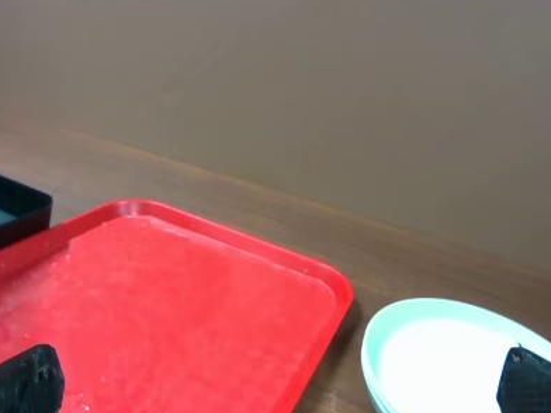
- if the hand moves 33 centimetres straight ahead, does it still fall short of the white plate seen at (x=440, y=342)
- no
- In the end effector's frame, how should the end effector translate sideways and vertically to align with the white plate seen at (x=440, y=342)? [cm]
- right: 13.6 centimetres; down: 20.2 centimetres
